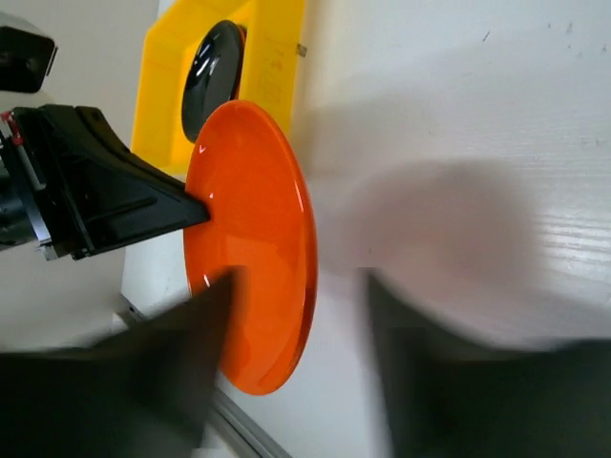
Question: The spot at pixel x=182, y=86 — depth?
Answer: approximately 62.7 centimetres

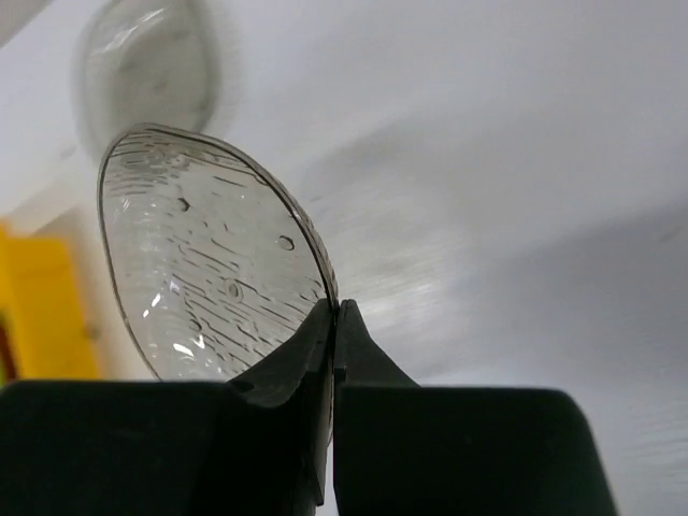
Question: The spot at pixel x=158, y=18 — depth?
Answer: approximately 32.5 centimetres

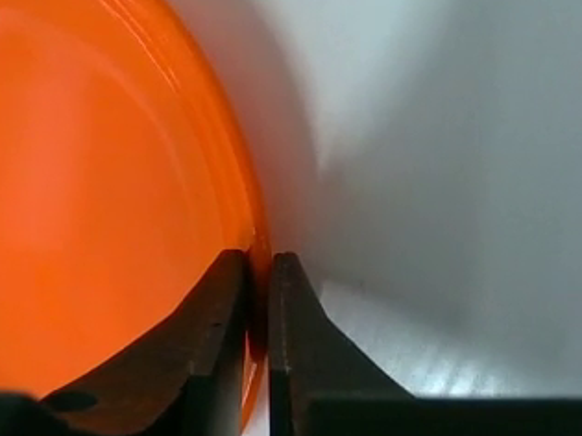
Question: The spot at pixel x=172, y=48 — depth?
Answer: approximately 14.3 centimetres

